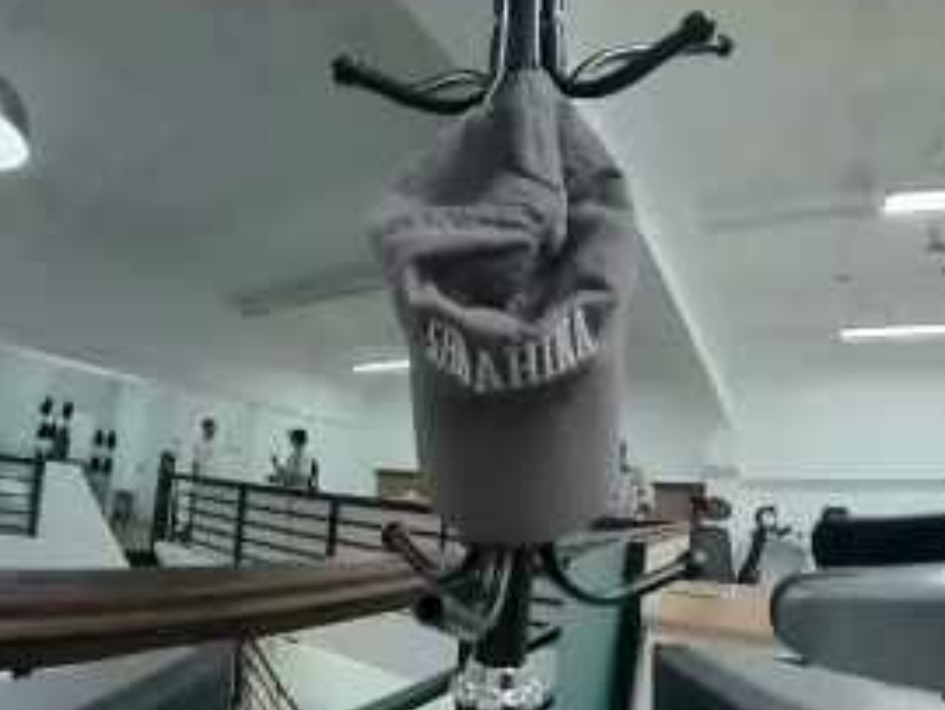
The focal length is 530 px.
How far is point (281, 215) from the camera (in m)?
4.508
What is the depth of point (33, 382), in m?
5.070
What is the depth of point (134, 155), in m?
3.565
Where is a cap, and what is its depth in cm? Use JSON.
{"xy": [512, 236], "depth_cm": 22.7}
